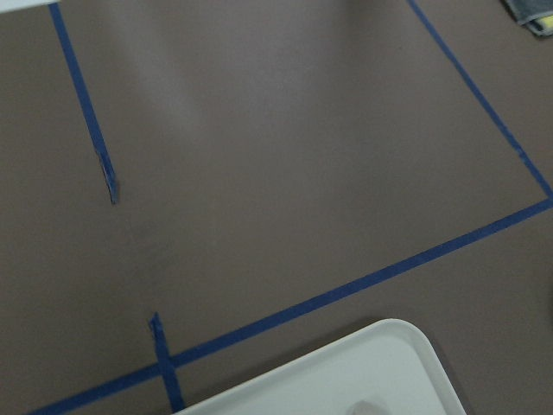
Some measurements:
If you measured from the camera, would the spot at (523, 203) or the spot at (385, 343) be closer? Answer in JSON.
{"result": "spot at (385, 343)"}
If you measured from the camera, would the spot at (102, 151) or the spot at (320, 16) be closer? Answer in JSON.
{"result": "spot at (102, 151)"}
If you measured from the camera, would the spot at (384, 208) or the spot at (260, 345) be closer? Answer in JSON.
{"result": "spot at (260, 345)"}
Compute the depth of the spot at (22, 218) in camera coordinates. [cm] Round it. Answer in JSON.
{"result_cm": 29}
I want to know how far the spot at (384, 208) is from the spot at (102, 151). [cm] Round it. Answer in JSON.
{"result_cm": 23}
